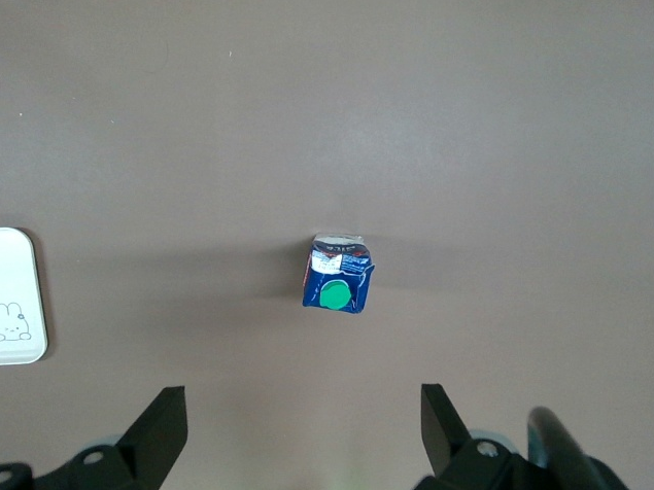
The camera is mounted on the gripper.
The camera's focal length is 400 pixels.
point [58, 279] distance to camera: 24.9 inches
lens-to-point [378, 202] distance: 24.4 inches
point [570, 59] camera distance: 23.2 inches
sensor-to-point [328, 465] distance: 26.9 inches
